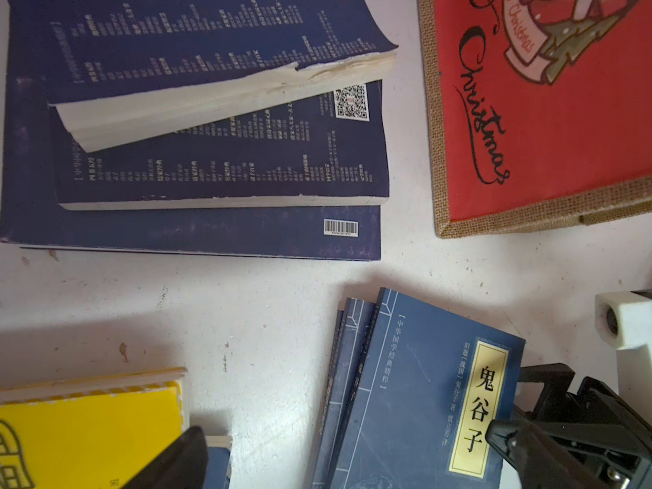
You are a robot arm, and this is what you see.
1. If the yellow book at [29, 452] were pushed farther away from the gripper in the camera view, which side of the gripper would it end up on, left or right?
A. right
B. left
B
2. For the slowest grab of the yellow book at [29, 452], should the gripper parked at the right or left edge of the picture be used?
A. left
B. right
B
